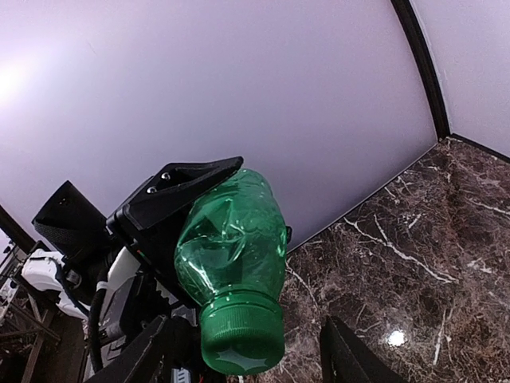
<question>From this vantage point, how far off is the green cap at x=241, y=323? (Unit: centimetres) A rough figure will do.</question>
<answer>Roughly 8 centimeters.</answer>
